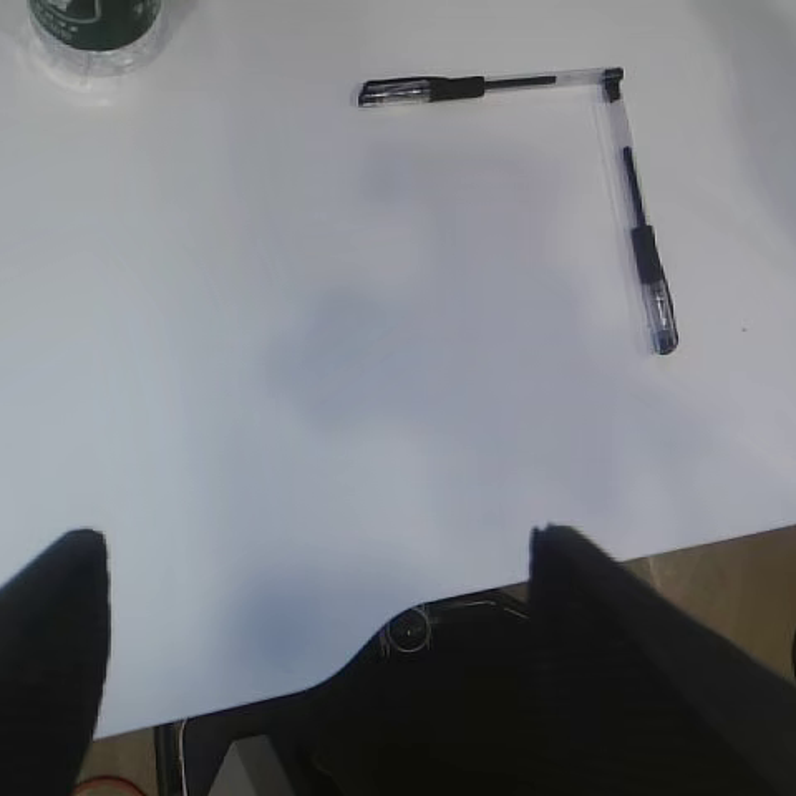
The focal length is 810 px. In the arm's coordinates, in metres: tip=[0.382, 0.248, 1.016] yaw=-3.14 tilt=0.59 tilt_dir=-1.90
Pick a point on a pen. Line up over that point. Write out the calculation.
Pen: pixel (402, 90)
Going straight down, the gripper lands at: (191, 546)
Offset right in the picture ≈ 0.097 m
Offset up in the picture ≈ 0.226 m
Picture right, in the arm's axes = (cos(yaw), sin(yaw)) = (cos(-3.14), sin(-3.14)) = (-1.000, -0.002)
Picture up, in the arm's axes = (-sin(yaw), cos(yaw)) = (0.002, -1.000)
Move = offset right · picture right + offset up · picture up = 0.097 · (-1.000, -0.002) + 0.226 · (0.002, -1.000) = (-0.097, -0.226) m
Target = tip + move = (0.382, 0.248) + (-0.097, -0.226) = (0.285, 0.022) m
Distance to move = √((-0.097)² + (-0.226)²) = 0.246 m
Lined up already (within 0.02 m)? 0.246 ≥ 0.02, so no
